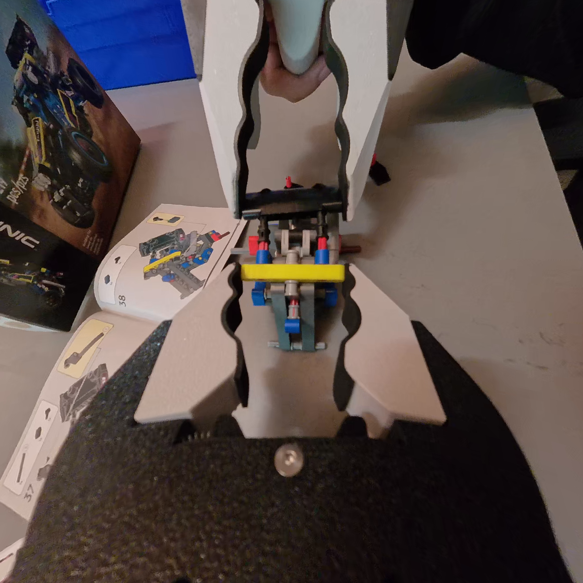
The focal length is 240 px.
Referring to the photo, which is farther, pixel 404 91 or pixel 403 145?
pixel 404 91

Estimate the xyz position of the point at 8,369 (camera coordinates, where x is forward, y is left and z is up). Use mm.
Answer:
(206, 238, -65)

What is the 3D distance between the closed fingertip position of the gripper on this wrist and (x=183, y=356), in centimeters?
8.9

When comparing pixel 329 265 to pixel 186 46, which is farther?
pixel 186 46

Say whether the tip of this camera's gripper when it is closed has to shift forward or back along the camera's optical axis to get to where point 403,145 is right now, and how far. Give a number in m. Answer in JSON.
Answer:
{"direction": "forward", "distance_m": 0.082}

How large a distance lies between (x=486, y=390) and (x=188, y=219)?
0.263 m

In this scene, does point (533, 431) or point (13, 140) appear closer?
point (533, 431)

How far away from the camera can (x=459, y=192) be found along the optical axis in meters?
0.200

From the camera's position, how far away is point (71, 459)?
0.175ft

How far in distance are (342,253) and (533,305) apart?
0.125m

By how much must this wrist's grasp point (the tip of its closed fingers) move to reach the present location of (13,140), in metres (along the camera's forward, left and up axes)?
(0.024, 0.201, 0.095)

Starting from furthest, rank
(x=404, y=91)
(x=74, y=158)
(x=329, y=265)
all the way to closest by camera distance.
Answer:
(x=404, y=91) > (x=74, y=158) > (x=329, y=265)

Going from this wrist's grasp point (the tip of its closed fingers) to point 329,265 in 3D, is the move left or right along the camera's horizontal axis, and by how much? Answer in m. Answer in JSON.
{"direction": "right", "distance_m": 0.019}

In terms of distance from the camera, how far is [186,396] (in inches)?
2.59

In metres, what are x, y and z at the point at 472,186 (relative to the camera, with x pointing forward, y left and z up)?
(0.200, -0.149, 0.086)

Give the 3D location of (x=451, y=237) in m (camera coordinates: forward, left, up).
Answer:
(0.185, -0.121, 0.041)

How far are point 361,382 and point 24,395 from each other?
0.878ft

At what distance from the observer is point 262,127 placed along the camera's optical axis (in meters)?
0.289

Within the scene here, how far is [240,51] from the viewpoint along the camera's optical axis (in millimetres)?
113

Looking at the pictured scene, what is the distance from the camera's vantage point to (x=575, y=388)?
0.436ft

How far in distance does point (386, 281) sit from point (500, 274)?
7.4 cm

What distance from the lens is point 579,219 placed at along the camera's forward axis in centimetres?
18.5

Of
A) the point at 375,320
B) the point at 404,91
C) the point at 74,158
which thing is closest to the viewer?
the point at 375,320

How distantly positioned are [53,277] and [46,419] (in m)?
0.106

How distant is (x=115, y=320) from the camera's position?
0.197 m

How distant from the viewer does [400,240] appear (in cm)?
19.1

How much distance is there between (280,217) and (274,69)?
11.2 centimetres
